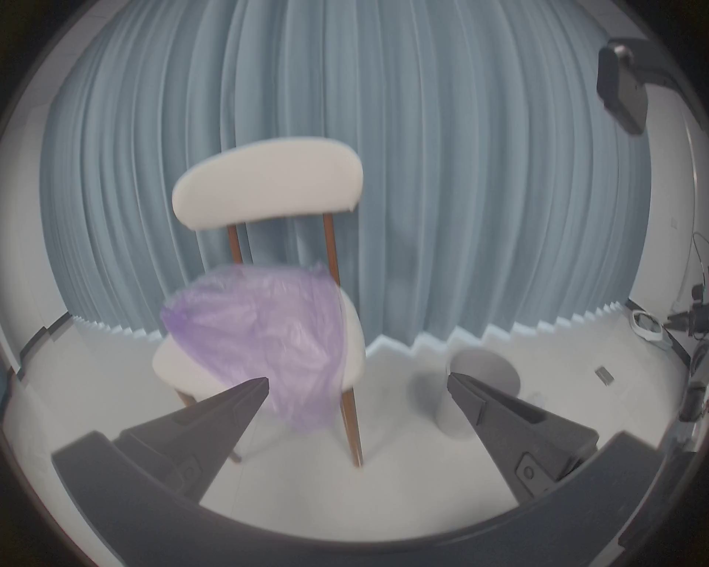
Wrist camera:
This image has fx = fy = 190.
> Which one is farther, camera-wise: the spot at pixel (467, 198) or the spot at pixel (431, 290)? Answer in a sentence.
The spot at pixel (431, 290) lies farther out.
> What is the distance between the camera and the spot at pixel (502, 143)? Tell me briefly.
Roughly 495 millimetres.
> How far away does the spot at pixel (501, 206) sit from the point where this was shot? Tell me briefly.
Close to 594 millimetres.
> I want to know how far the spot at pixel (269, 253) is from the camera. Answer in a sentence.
The spot at pixel (269, 253) sits about 640 millimetres away.
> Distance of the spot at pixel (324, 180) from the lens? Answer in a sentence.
The spot at pixel (324, 180) sits about 409 millimetres away.
